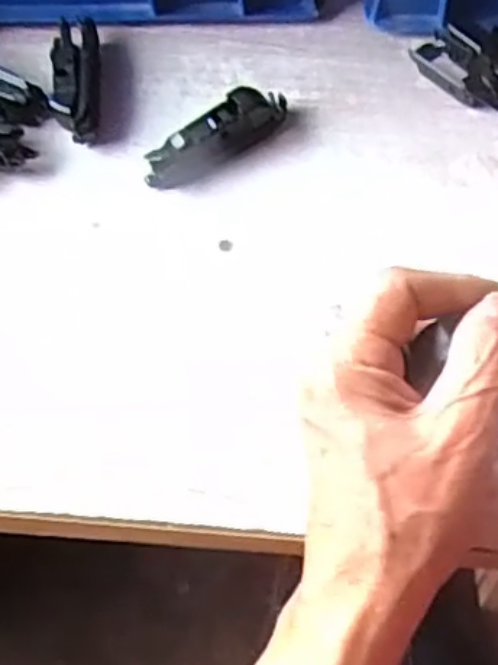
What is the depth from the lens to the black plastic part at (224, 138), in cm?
42.8
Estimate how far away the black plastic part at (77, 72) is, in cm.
45.2
